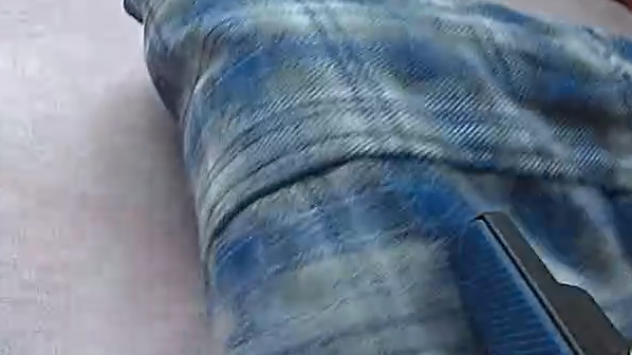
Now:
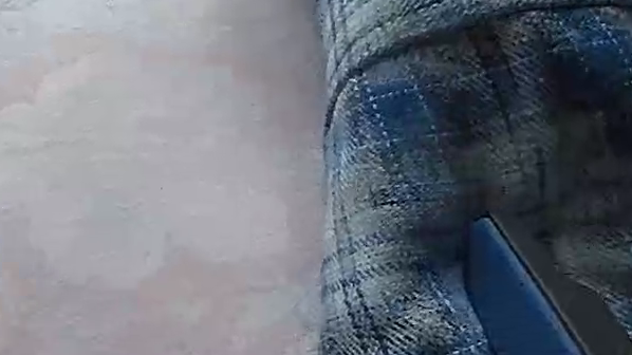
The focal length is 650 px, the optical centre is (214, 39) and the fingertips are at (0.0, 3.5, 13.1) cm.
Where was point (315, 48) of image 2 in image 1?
[189, 213]
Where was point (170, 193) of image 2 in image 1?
[59, 335]
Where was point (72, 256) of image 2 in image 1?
out of view
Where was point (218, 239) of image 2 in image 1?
out of view
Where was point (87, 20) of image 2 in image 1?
out of view
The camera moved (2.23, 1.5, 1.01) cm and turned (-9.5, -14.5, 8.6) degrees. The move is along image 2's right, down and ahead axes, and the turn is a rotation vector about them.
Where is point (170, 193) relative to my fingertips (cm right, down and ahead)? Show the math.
Match in image 1: (59, 335)
Lens distortion: too large to triangulate
Estimated depth ≈ 16.9 cm
Right of the camera = (x - centre x) × depth / focal length = (170 - 214) × 16.9 / 650 = -1.1 cm
Down from the camera = (y - centre y) × depth / focal length = (193 - 39) × 16.9 / 650 = 4.0 cm
From the fingertips = (right, down, depth) - fingertips = (-1.1, 4.0, 16.9) - (0.0, 3.5, 13.1) = (-1.1, 0.5, 3.8) cm
Between the fingers? no
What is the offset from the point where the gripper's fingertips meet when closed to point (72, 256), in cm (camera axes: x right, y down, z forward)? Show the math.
Match in image 1: out of view, so can't triangulate
Estimated depth ≈ 15.3 cm
Right of the camera ≈ -3.6 cm
Down from the camera ≈ 5.4 cm
From the fingertips = (right, down, depth) - fingertips = (-3.6, 5.4, 15.3) - (0.0, 3.5, 13.1) = (-3.6, 1.9, 2.2) cm
Between the fingers? no
